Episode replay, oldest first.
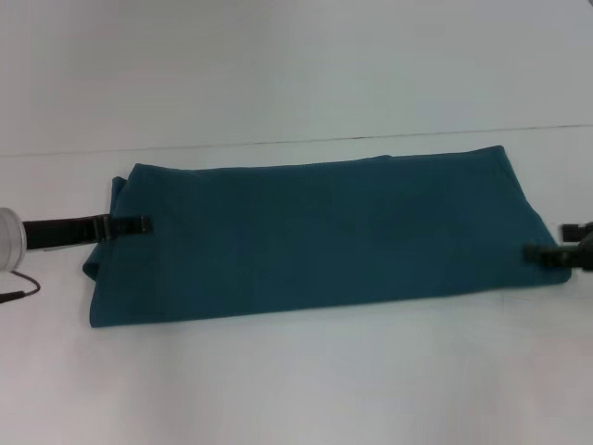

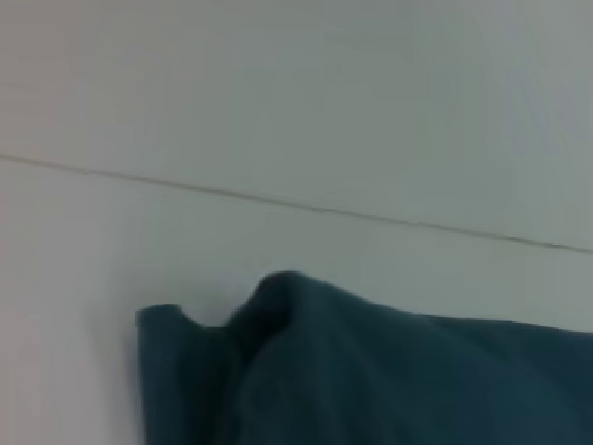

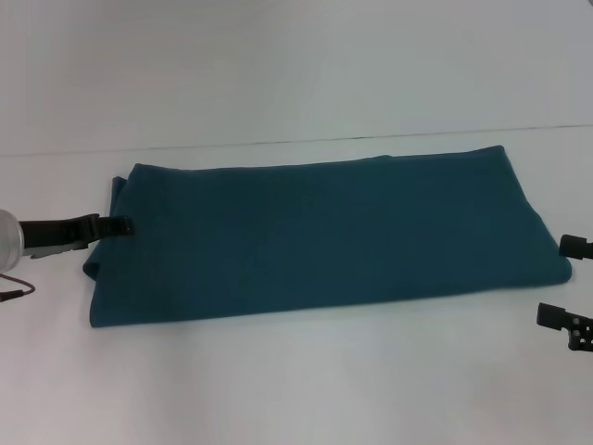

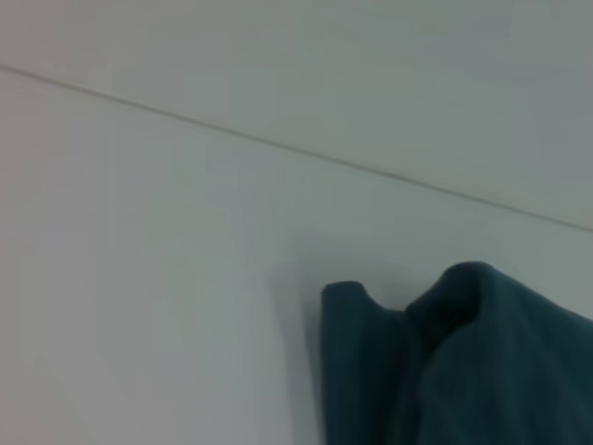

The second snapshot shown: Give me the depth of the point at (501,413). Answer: 32.3cm.
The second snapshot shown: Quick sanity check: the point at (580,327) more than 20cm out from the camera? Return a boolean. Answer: True
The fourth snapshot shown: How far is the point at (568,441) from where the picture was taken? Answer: Close to 25.3cm.
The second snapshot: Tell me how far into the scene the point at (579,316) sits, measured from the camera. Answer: Looks like 40.2cm.
